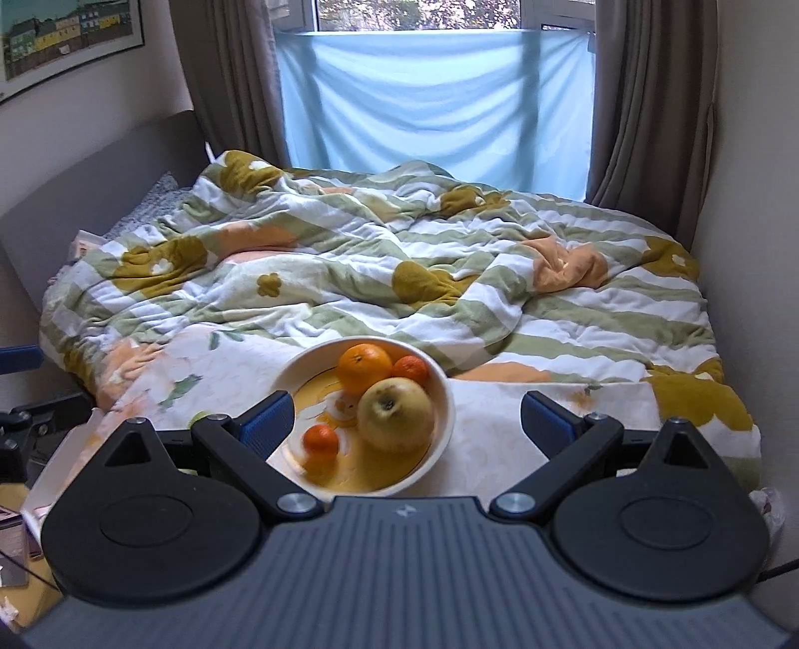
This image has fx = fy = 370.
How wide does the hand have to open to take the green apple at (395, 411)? 0.069 meters.
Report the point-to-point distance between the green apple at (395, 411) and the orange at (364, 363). 0.074 meters.
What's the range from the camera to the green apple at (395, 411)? 0.310 meters.
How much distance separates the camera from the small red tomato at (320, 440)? 0.316 meters.
